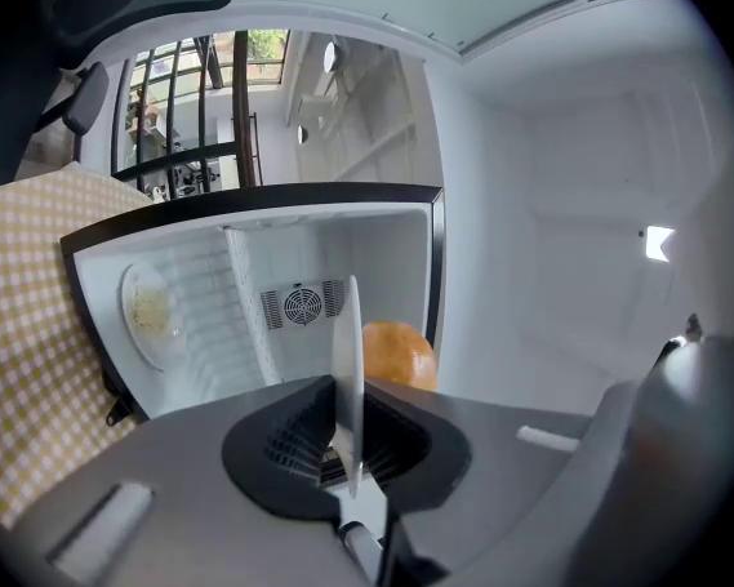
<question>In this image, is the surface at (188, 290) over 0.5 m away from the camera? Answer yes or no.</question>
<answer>no</answer>
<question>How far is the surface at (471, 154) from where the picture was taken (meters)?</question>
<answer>1.255 m</answer>
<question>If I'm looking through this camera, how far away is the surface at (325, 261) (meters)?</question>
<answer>0.401 m</answer>
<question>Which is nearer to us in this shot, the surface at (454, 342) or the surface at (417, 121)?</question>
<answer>the surface at (417, 121)</answer>
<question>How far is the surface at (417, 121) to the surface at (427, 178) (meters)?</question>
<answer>0.445 m</answer>
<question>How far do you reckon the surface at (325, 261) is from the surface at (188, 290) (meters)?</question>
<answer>0.288 m</answer>
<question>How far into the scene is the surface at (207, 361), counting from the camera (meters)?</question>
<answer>0.341 m</answer>
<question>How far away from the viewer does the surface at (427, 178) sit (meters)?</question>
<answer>1.259 m</answer>
